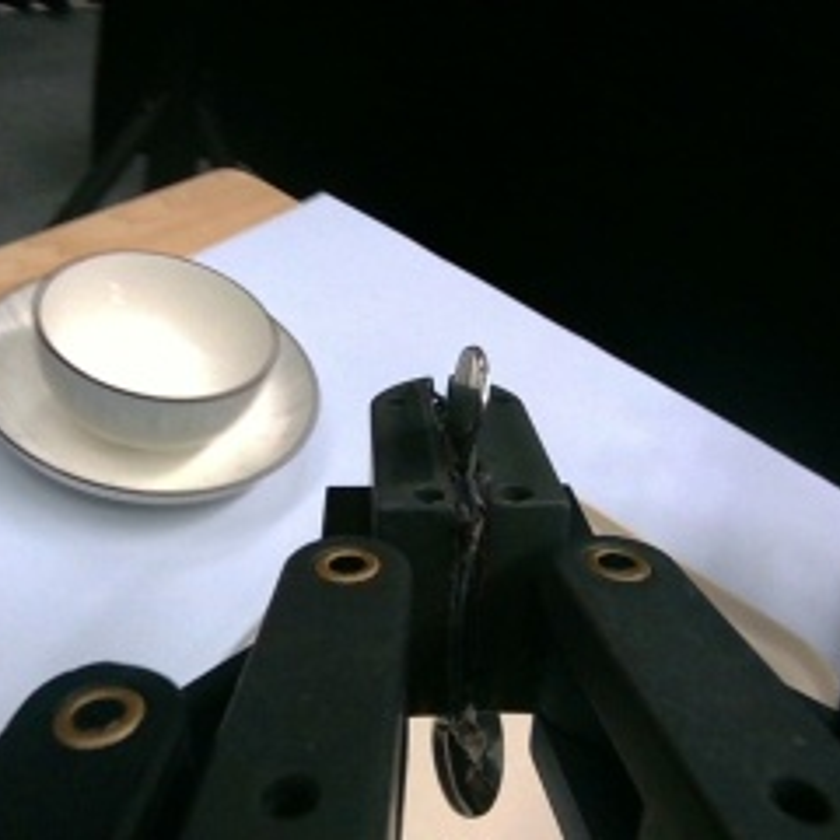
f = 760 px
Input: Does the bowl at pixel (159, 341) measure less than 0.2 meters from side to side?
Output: Yes.
